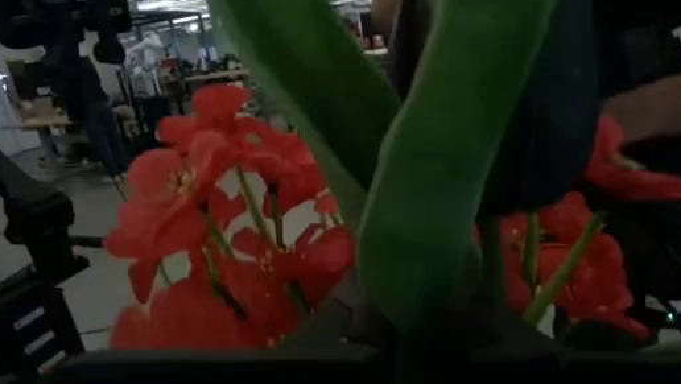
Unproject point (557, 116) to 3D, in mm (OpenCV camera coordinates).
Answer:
(36, -12, 68)

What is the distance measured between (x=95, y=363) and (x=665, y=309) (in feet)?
1.630

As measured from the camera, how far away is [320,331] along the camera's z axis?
63mm

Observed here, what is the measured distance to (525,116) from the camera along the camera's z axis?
0.222ft

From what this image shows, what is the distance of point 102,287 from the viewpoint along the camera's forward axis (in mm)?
2684

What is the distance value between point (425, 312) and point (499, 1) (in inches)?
1.96

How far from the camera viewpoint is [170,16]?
5061 millimetres

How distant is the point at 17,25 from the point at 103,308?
2268 mm

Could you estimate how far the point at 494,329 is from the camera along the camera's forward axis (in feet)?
0.205

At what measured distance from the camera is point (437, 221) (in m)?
0.066

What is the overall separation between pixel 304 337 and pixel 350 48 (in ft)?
0.147

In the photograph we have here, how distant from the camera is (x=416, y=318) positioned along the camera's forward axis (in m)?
0.074

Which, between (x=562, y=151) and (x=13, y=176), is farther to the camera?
(x=13, y=176)

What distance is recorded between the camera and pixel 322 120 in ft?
0.231

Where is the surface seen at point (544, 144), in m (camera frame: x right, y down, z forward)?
(0.034, -0.008, 0.070)

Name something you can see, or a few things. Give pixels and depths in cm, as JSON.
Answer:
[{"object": "green-stemmed flower", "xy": [458, 147], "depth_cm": 6.1}]
